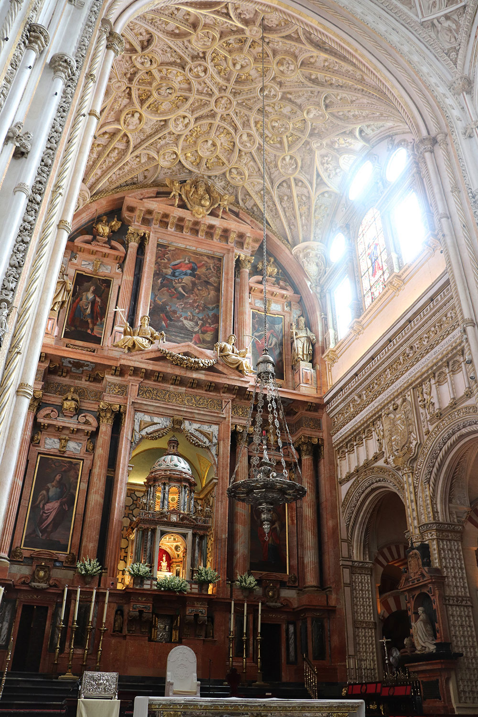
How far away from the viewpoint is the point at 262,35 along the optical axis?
1508 cm

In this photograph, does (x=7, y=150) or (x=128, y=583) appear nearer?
(x=7, y=150)

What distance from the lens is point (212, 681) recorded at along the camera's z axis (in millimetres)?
12547

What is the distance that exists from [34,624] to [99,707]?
4066 mm

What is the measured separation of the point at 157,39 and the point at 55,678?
1488 centimetres

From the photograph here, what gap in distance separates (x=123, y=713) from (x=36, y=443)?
6201 millimetres

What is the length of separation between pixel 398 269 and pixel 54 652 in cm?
1109

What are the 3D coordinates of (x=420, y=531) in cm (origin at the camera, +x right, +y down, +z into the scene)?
(338, 321, 1113)

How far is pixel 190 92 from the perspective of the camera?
55.1 ft

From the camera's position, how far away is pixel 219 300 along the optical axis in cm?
1797

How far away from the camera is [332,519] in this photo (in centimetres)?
1488

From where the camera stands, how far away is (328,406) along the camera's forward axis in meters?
16.4

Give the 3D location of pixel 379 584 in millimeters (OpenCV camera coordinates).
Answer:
(3587, 5754, 15250)

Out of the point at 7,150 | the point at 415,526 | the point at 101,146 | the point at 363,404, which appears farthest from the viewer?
the point at 101,146

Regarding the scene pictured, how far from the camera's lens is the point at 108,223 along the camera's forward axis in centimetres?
1806

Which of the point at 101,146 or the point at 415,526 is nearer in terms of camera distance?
the point at 415,526

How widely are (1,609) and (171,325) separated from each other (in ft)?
27.3

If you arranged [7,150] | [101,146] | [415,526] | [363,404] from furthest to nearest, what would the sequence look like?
[101,146] → [363,404] → [415,526] → [7,150]

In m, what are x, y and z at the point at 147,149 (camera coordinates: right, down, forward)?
(-2.73, -6.26, 17.92)

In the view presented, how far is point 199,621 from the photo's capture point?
1315cm

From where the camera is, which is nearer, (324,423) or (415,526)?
(415,526)

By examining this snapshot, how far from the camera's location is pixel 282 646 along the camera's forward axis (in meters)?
13.8

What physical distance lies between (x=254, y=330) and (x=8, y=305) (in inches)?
493
